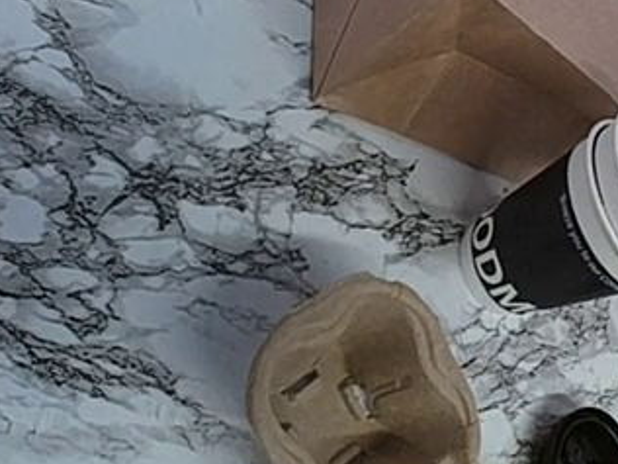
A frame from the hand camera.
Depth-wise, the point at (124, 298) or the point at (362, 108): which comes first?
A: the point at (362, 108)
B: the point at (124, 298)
B
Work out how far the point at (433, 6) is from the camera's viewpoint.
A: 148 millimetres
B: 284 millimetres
B
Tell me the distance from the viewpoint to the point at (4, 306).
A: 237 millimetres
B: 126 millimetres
A
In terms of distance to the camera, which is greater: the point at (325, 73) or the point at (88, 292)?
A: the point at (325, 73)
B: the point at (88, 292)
A
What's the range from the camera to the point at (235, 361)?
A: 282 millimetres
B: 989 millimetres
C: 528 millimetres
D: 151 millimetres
A
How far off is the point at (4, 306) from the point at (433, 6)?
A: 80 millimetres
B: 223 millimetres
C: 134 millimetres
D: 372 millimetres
B
